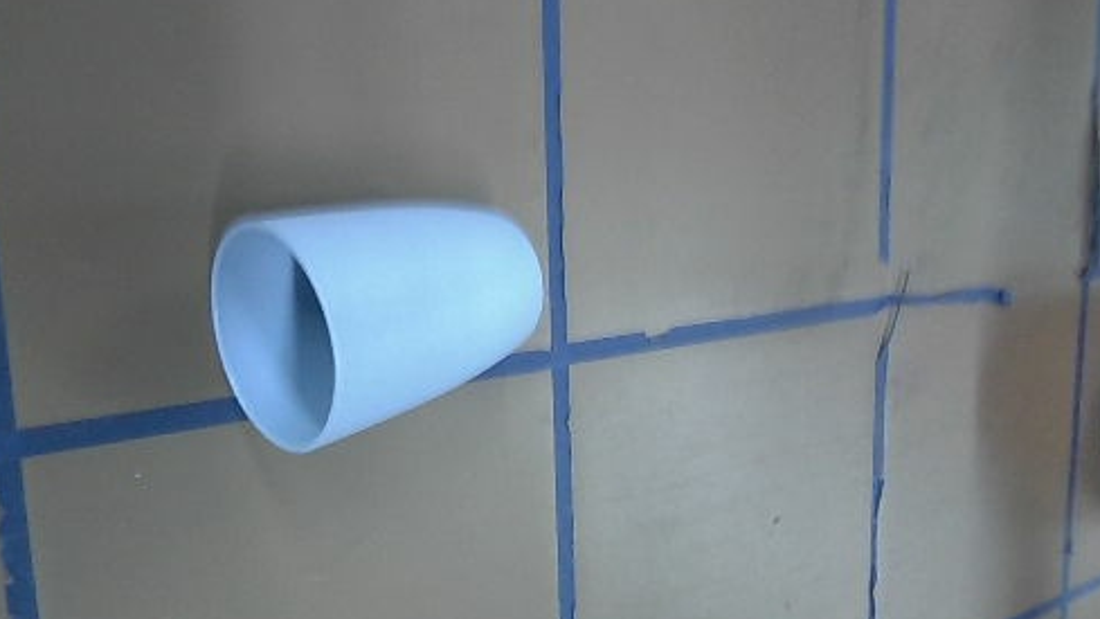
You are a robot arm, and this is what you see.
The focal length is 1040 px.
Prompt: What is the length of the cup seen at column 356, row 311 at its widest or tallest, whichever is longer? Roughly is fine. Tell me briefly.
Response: The overall length of the cup seen at column 356, row 311 works out to 5 inches.

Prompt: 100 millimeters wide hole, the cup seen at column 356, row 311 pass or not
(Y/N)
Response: Y

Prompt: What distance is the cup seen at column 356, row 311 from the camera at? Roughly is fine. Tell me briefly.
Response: The camera sees the cup seen at column 356, row 311 at a depth of 13 inches.

